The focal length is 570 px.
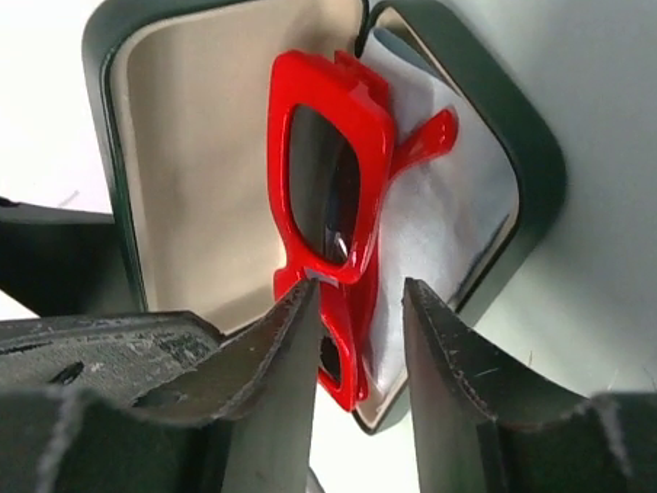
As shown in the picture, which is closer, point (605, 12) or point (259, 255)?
point (605, 12)

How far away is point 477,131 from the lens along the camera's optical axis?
0.118m

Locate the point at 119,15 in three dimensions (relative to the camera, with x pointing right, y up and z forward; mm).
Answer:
(-44, 49, 121)

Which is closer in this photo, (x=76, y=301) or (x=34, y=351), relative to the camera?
(x=34, y=351)

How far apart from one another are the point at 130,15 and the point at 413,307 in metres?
0.086

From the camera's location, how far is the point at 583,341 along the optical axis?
4.82 inches

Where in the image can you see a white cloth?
(454,223)

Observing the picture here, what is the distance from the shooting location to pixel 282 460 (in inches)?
3.36

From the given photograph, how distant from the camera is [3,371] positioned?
0.488 feet

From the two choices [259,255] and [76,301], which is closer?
[259,255]

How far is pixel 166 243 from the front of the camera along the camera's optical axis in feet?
0.562

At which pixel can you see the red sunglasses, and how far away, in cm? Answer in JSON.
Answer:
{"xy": [330, 92], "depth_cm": 13.7}

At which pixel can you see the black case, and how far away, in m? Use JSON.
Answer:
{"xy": [534, 165], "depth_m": 0.110}

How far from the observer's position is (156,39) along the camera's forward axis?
124 millimetres

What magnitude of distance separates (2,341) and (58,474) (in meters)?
0.135

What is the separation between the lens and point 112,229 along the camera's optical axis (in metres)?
0.214

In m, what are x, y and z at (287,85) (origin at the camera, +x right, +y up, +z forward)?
(-0.011, 0.042, 0.148)

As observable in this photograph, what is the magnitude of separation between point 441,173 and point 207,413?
8.7 cm

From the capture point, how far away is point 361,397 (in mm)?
210
